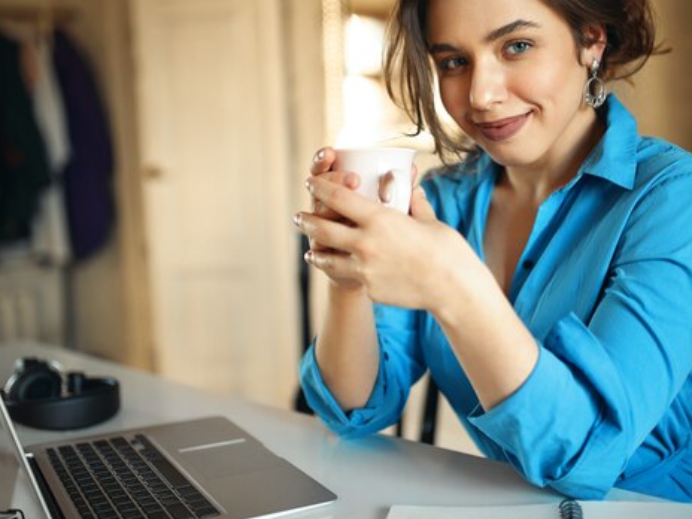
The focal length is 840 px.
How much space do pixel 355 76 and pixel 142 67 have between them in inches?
33.6

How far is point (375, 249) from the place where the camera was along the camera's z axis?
2.28 ft

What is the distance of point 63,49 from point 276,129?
98 cm

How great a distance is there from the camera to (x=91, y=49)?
3.75m

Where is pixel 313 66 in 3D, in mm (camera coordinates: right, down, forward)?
(-128, -774, 3378)

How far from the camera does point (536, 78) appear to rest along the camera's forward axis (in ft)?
3.28

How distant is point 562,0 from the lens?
1.02 meters

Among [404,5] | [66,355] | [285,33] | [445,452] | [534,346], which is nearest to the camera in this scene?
[534,346]

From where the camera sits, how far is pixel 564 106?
104 centimetres

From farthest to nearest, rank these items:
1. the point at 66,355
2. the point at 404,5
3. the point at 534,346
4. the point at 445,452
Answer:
the point at 66,355 → the point at 404,5 → the point at 445,452 → the point at 534,346

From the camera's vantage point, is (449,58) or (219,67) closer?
(449,58)

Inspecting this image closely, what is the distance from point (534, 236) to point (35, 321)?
3158mm

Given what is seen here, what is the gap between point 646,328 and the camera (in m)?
0.83

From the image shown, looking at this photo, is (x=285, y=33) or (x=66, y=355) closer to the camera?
(x=66, y=355)

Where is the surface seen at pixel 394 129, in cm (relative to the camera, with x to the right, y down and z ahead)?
(18, -49, 313)

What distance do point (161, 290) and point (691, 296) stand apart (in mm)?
2848

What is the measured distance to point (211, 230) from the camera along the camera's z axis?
3.52 m

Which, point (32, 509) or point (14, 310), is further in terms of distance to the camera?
point (14, 310)

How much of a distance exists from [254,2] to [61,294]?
1.62 m

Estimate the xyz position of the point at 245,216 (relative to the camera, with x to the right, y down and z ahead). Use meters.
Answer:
(-0.41, -0.18, 3.50)

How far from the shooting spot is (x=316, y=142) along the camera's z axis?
3.42 metres

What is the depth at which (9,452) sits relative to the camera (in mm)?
1028

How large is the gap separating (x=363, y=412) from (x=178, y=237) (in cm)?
259
